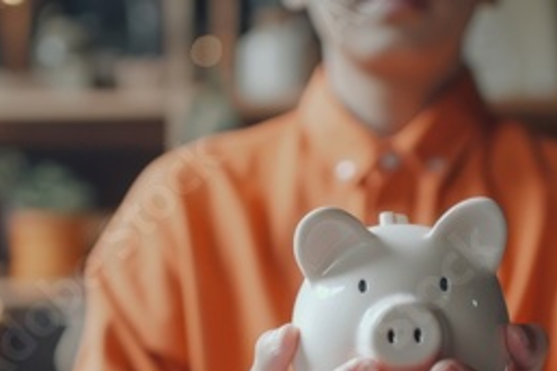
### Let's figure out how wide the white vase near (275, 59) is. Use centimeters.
14.9

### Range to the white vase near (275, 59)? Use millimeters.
2715

